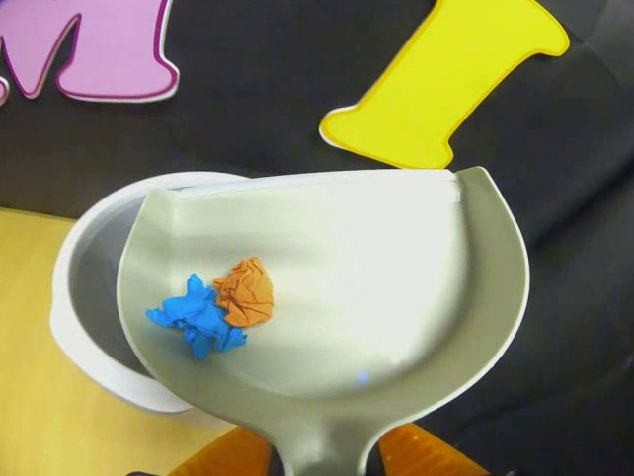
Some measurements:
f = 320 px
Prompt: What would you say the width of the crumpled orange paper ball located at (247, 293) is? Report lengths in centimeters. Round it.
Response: 3 cm

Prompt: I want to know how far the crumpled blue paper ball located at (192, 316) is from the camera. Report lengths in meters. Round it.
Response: 0.15 m

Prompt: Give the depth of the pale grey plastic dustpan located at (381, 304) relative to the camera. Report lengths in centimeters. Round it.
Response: 15 cm

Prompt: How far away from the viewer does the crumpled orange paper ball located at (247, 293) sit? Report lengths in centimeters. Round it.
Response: 16 cm

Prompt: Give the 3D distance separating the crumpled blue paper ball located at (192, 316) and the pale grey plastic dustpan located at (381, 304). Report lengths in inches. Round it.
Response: 4 in

